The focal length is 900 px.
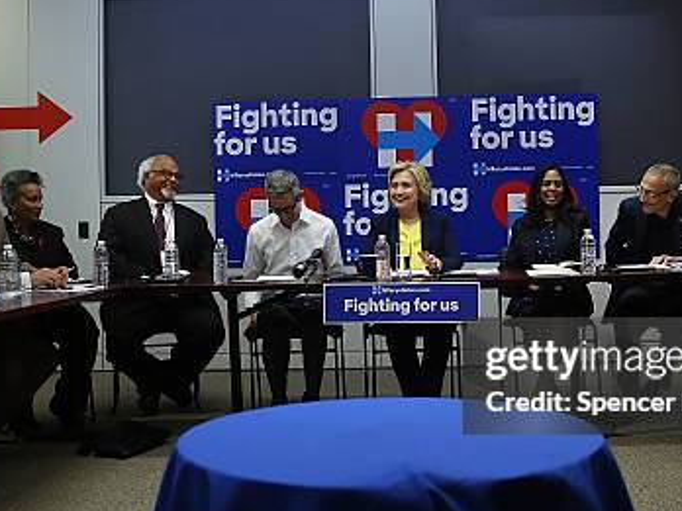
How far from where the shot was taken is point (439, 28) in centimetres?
616

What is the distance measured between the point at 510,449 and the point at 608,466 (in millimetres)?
153

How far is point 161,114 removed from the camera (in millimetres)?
6245

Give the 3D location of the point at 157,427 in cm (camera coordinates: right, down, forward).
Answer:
(-86, 81, 422)

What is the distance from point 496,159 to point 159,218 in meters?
2.40

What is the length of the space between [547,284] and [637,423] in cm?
86

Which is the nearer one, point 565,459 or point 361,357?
point 565,459

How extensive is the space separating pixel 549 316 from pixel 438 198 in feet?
5.80

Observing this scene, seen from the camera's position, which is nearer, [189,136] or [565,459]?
[565,459]

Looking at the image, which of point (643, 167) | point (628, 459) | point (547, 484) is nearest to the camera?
point (547, 484)

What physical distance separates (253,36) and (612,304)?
3139 mm

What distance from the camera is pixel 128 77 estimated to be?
6.25 m

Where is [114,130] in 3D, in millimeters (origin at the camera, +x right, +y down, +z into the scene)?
(-1582, -878, 6271)

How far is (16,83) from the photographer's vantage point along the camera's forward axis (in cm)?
626

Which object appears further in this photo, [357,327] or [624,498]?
[357,327]

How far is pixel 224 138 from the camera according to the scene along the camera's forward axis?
6174 millimetres

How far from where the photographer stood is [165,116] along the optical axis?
20.5 feet

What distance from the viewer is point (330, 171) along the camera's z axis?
20.0 ft

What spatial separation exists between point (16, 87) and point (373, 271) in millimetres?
3422

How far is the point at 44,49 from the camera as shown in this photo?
20.5 ft

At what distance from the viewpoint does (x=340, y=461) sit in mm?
1200

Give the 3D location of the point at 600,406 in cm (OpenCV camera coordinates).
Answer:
(122, 71, 419)

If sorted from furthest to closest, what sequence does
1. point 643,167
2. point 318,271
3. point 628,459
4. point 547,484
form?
point 643,167
point 318,271
point 628,459
point 547,484
